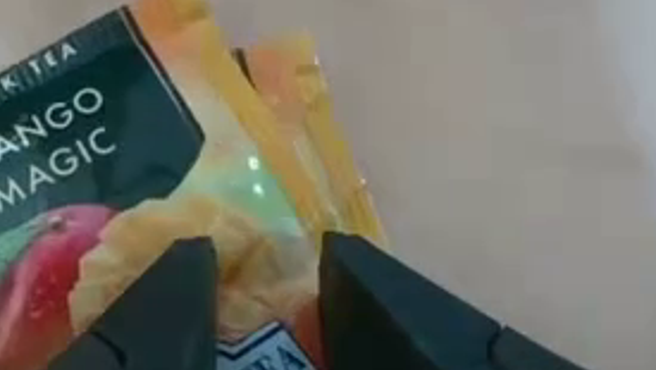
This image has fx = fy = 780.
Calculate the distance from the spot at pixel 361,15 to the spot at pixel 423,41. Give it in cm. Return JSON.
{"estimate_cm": 0.9}
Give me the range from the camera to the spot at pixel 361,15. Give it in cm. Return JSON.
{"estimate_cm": 11.2}
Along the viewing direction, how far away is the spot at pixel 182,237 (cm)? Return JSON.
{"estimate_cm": 10.1}
